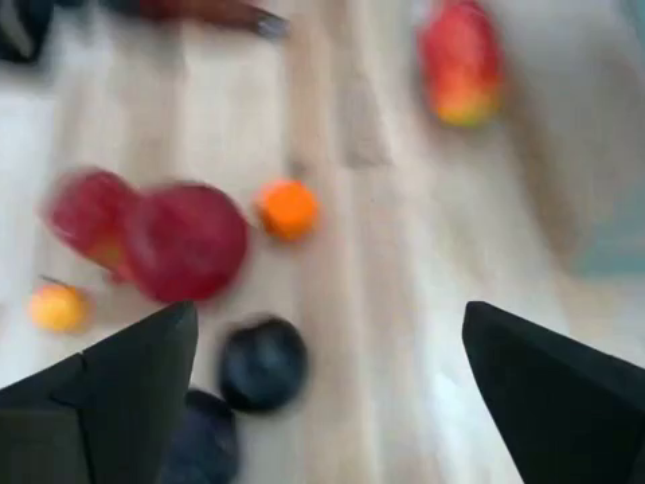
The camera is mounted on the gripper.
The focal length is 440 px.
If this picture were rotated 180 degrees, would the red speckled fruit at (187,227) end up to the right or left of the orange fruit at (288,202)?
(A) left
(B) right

B

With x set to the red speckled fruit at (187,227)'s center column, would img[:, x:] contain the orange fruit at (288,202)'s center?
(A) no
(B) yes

B

